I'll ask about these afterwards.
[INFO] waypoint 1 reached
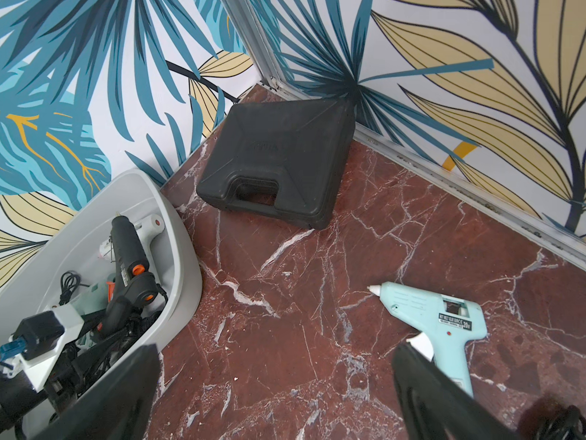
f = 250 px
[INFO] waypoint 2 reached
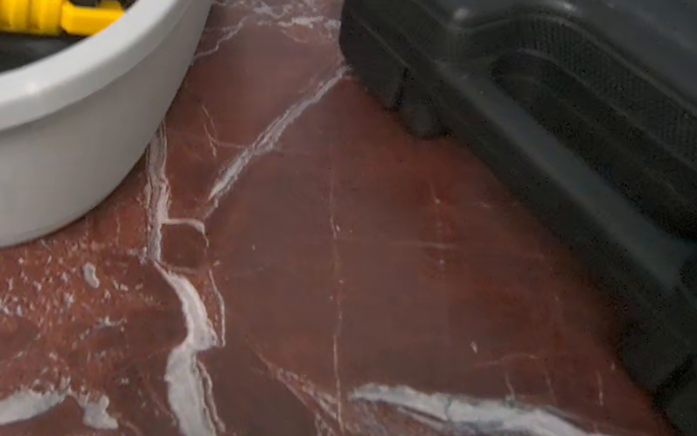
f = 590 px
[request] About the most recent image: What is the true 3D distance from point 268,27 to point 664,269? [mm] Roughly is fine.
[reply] 196 millimetres
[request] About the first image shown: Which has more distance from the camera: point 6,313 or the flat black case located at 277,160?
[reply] point 6,313
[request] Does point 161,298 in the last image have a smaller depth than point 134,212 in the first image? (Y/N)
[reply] Y
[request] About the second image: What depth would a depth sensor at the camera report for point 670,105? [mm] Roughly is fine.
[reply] 219 millimetres
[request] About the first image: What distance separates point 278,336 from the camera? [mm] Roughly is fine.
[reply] 347 millimetres
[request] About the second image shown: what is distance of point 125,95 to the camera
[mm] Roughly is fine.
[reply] 164 millimetres
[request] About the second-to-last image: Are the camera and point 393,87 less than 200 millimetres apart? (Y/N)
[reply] N
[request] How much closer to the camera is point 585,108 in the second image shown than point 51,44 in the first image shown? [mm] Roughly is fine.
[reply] 104 millimetres
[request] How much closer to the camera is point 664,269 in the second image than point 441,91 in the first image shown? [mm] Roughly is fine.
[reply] 103 millimetres
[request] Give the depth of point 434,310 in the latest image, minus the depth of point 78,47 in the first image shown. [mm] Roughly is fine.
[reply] -142 millimetres
